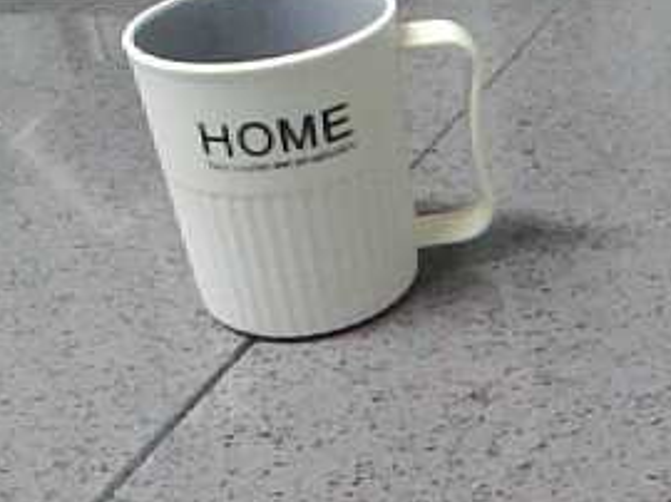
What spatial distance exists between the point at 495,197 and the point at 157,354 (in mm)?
125

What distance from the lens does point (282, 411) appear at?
366mm

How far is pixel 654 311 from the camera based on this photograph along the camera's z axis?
381 mm

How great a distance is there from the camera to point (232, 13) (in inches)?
16.28

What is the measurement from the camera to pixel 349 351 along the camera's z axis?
0.39 metres

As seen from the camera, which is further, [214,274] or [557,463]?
[214,274]

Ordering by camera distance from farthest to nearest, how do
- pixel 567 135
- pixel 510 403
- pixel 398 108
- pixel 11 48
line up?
pixel 11 48
pixel 567 135
pixel 398 108
pixel 510 403

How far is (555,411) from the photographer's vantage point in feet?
1.13

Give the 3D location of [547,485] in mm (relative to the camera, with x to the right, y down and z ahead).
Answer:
(56, 62, 319)

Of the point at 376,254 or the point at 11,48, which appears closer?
the point at 376,254

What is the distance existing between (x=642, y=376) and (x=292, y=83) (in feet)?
0.43

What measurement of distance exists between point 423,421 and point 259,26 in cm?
14.8

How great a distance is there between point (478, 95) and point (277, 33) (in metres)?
0.07

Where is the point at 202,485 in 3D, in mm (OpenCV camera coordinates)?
(-36, 65, 343)

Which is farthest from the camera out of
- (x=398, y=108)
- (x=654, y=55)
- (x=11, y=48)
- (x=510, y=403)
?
(x=11, y=48)

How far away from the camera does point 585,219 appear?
0.44 m

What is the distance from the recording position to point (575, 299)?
393mm

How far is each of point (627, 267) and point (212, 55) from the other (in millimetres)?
155

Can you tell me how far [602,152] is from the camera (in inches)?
18.97

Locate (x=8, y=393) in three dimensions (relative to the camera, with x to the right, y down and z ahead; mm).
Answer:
(-101, 45, 396)

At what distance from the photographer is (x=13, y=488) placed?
35.5 centimetres

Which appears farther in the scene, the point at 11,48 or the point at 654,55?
the point at 11,48

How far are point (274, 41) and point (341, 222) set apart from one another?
0.251 ft
